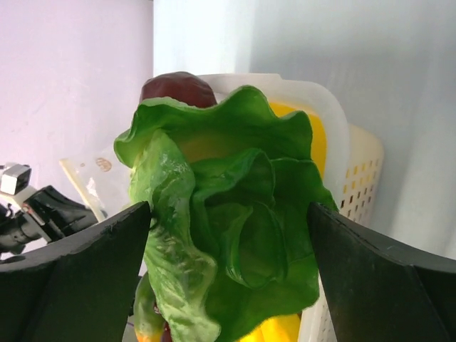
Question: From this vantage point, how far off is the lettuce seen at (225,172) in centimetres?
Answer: 12.1cm

